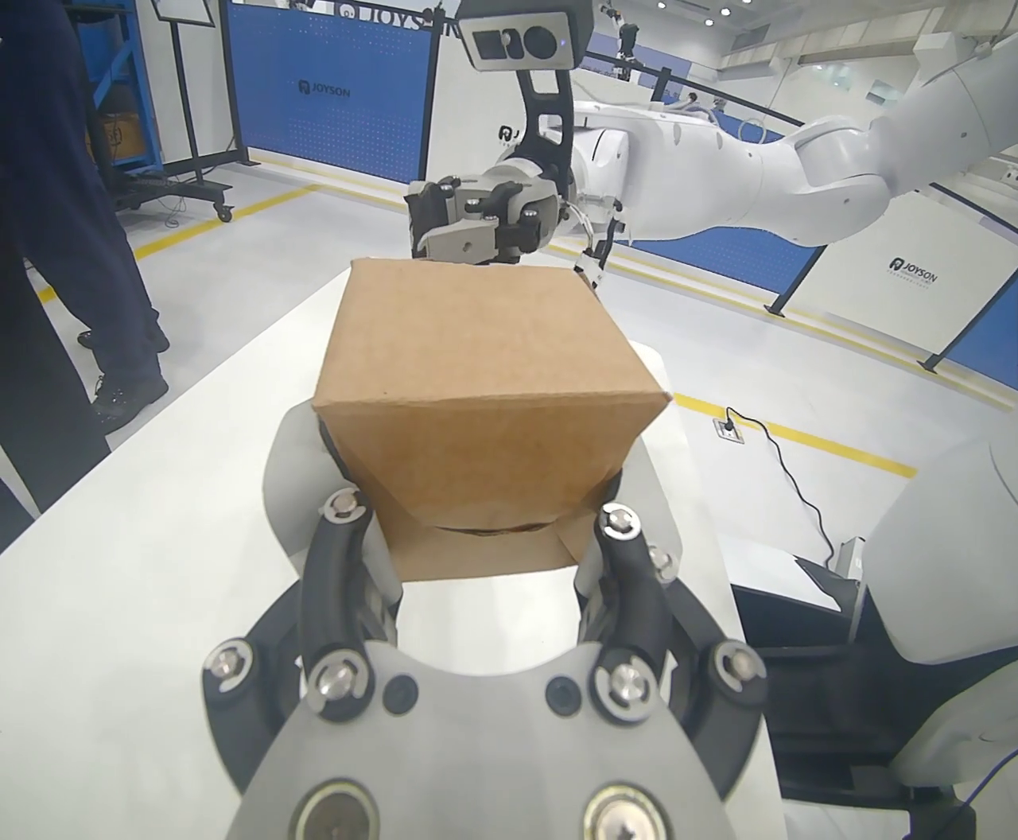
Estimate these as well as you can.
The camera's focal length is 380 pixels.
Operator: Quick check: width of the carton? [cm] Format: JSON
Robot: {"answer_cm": 7.5}
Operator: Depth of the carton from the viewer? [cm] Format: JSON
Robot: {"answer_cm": 8.4}
